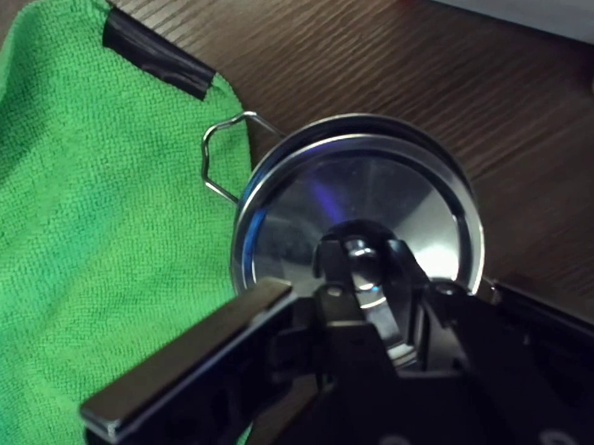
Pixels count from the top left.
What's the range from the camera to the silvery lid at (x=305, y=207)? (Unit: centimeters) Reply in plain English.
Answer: Roughly 18.7 cm.
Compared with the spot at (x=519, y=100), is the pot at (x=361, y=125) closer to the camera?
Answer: Yes.
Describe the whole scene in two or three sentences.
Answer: A black gripper reaches over the knob of a shiny metal lid on a small pot with a wire handle. The pot sits on a dark wooden surface, beside a bright green cloth with a black strip near its edge. Part of a grey object shows at the top right.
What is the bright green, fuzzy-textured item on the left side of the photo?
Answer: A cloth or towel
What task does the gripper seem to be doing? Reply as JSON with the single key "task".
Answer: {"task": "putting the lid on a pot or taking it off"}
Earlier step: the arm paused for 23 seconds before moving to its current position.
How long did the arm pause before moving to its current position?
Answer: The arm paused for 23 seconds.
